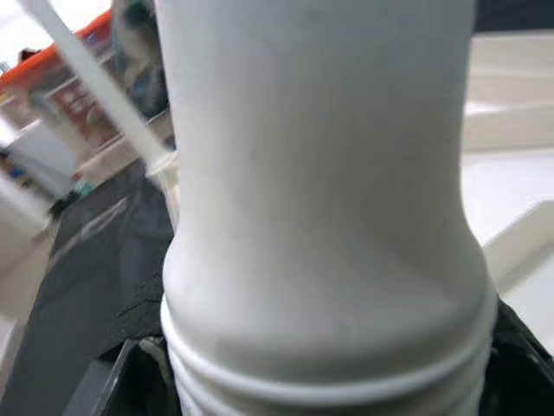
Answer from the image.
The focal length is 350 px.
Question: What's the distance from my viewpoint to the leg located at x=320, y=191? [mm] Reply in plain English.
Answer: Somewhere near 54 mm.

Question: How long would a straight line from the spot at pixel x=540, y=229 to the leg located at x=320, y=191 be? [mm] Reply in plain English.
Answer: Roughly 183 mm in a straight line.

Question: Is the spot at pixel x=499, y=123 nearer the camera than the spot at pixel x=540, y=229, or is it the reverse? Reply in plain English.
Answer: The spot at pixel x=540, y=229 sits closer.

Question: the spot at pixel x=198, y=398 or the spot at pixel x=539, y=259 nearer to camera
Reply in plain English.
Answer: The spot at pixel x=198, y=398 is nearer the lens.

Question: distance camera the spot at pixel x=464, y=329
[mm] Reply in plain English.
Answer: Depth: 62 mm.

